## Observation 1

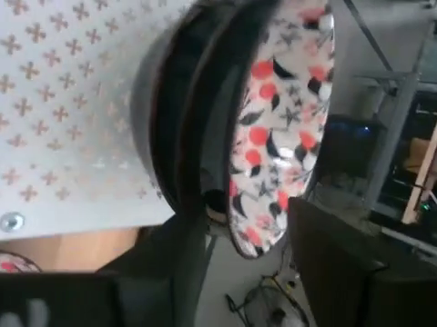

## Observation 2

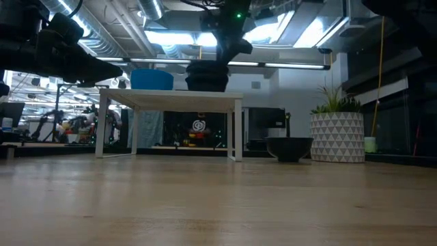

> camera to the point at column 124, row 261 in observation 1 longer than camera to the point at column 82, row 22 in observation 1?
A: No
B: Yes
A
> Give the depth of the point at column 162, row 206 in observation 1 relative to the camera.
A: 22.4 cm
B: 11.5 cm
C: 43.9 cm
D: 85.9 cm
A
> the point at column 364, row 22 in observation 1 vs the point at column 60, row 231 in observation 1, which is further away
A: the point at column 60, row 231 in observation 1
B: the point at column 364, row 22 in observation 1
B
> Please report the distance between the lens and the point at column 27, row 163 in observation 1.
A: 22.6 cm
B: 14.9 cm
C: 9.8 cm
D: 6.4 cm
B
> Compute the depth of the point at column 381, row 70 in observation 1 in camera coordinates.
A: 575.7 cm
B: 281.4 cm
B
